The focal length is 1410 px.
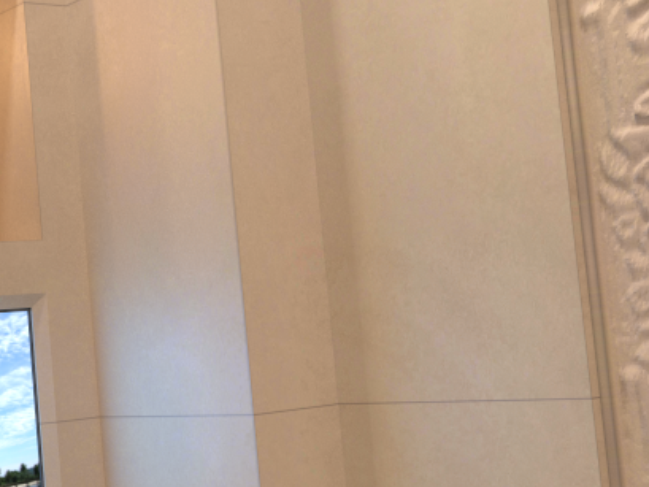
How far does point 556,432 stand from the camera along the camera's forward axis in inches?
66.0

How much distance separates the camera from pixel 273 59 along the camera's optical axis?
76.3 inches

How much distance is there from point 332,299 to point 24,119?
563mm

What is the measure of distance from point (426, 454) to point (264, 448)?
21 cm

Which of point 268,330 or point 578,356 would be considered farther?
point 268,330

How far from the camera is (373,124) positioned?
188 cm

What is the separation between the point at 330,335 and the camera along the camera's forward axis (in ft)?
6.41

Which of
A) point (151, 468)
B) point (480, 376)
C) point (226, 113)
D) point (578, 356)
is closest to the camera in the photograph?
point (578, 356)

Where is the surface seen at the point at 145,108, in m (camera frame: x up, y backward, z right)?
(0.19, -2.01, -0.26)

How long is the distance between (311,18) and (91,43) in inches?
14.4

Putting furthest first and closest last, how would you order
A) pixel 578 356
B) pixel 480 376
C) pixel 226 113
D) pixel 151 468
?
1. pixel 151 468
2. pixel 226 113
3. pixel 480 376
4. pixel 578 356

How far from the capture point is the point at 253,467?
6.08 feet

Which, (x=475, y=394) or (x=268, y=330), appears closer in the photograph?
(x=475, y=394)

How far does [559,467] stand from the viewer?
1.67 m

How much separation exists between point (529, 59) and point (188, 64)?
0.49m

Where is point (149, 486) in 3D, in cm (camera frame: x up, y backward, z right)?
(-35, -203, -25)

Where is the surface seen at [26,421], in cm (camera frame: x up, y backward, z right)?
(-26, -206, -44)

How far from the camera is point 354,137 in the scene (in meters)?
1.91

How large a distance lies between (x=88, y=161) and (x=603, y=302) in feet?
2.80

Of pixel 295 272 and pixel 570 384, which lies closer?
pixel 570 384

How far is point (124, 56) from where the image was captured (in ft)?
6.72

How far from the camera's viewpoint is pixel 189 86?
1.93m

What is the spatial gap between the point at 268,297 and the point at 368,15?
399 mm
